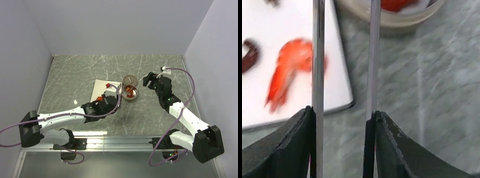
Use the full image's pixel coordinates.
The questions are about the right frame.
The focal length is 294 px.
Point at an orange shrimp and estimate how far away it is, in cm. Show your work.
Pixel: (289, 69)
Edges: (282, 104), (301, 37)
Apparent size = √((301 - 282)² + (104 - 37)²) = 70 px
True size ≈ 6.6 cm
Distance = focal length × true size / apparent size = 294 × 6.6 / 70 = 27.7 cm
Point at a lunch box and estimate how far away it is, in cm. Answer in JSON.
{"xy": [412, 19], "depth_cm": 26.5}
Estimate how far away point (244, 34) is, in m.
0.285
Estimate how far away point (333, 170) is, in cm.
28.3
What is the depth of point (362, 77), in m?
0.302
